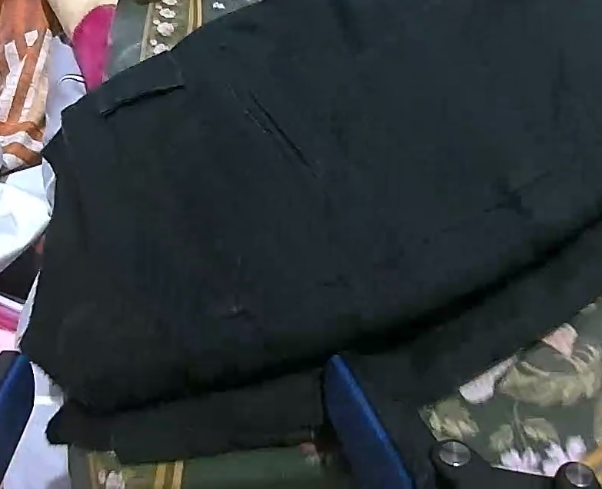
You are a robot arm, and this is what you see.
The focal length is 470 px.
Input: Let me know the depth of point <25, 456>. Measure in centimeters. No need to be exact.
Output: 16 cm
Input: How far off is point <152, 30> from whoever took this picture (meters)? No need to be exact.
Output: 0.27 m
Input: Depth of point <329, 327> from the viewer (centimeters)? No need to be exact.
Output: 12 cm
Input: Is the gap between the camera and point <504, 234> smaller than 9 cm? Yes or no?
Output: no
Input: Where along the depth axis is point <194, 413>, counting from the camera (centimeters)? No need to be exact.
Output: 13 cm
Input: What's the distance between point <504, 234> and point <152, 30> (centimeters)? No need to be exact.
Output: 25 cm
